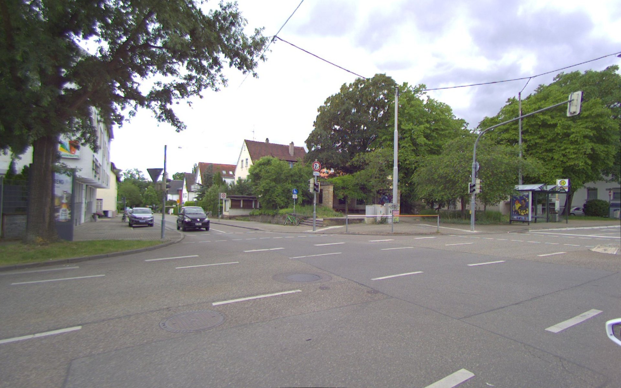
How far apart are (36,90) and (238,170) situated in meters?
45.9

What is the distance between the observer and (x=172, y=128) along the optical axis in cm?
1418

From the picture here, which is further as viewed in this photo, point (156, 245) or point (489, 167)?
point (489, 167)

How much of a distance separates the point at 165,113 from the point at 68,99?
13.2ft

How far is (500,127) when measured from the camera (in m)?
32.2

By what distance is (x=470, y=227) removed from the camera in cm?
1882

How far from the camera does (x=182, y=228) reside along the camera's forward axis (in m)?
19.6

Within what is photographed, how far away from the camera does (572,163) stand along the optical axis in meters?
29.2

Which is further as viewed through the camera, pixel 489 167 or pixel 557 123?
pixel 557 123

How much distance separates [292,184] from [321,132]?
8.63 metres

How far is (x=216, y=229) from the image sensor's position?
744 inches

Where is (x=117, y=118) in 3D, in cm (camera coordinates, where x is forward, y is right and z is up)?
(1421, -872, 334)

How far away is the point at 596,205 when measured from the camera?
112ft

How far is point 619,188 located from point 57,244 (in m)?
51.8

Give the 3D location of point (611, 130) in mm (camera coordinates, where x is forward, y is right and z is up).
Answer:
(30077, 28218, 6015)

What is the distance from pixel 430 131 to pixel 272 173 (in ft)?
60.6

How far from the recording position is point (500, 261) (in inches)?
319

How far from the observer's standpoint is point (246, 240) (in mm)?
12821

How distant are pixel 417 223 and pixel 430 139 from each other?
1757 centimetres

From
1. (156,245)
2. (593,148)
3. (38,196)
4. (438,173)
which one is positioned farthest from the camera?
(593,148)

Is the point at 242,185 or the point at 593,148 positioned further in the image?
the point at 242,185

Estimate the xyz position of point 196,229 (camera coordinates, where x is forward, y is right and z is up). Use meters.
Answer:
(18.93, -6.92, -1.91)

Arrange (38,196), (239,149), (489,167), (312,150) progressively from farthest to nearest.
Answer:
(239,149), (312,150), (489,167), (38,196)
